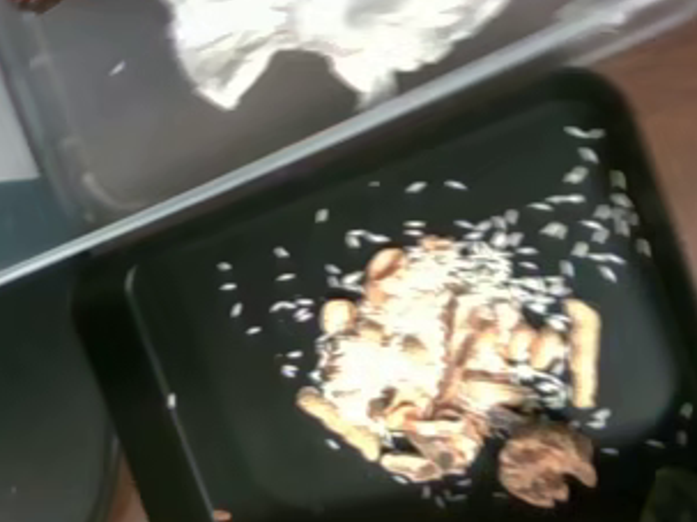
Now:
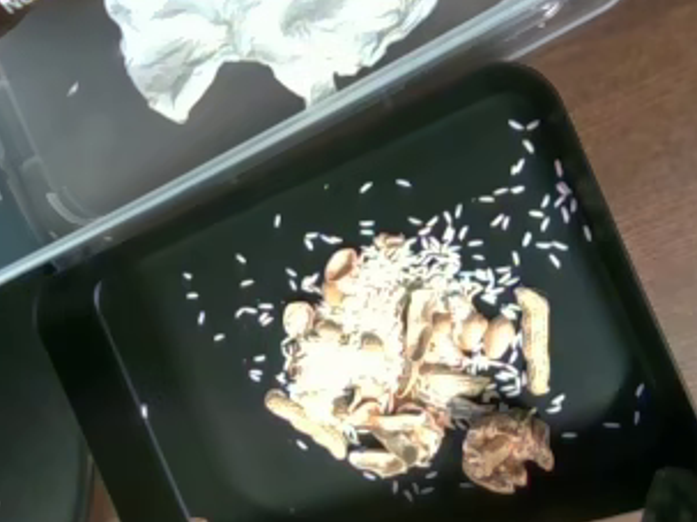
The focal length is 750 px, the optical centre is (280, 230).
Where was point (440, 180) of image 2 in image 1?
[494, 184]
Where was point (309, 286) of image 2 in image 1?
[351, 284]
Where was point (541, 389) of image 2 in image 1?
[586, 403]
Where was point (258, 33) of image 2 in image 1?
[318, 22]
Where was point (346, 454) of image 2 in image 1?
[378, 456]
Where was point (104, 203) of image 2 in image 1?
[144, 188]
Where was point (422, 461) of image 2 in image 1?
[457, 468]
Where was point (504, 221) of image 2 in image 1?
[561, 231]
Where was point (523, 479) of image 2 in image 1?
[563, 493]
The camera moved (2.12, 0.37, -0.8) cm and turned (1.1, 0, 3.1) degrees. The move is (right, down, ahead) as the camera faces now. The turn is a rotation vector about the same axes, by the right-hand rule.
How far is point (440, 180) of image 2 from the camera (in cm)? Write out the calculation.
Same point in image 1: (494, 184)
Lens distortion: small
Without the rotation = (494, 184) rotated by (-1.1, 0, -3.1) degrees = (491, 187)
Shift in x = 491 - 440 = 51 px
Pixels from centre = 491 - 280 = 211 px
Depth = (focal length * move right - pixels from centre * move ahead) / shift = (750 * 2.12 - 211 * (-0.8)) / 51 = (1590 - (-168.8)) / 51 = 1758.8 / 51 = 34.5 cm
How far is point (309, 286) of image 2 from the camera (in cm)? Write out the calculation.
Same point in image 1: (351, 284)
Lens distortion: small
Without the rotation = (351, 284) rotated by (-1.1, 0, -3.1) degrees = (354, 295)
Shift in x = 354 - 309 = 45 px
Pixels from centre = 354 - 280 = 74 px
Depth = (focal length * move right - pixels from centre * move ahead) / shift = (750 * 2.12 - 74 * (-0.8)) / 45 = (1590 - (-59.2)) / 45 = 1649.2 / 45 = 36.6 cm
